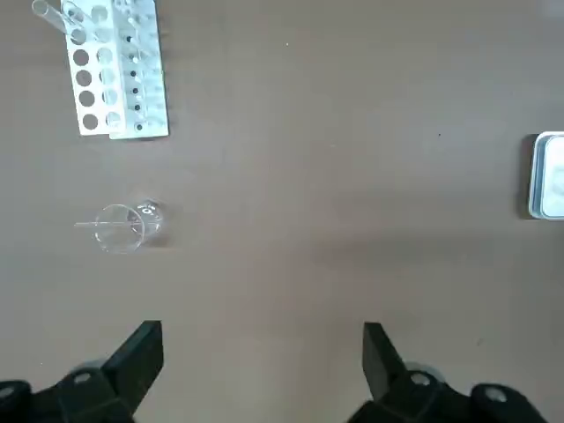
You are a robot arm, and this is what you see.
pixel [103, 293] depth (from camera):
634 millimetres
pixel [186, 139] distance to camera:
592 millimetres
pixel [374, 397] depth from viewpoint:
126 millimetres
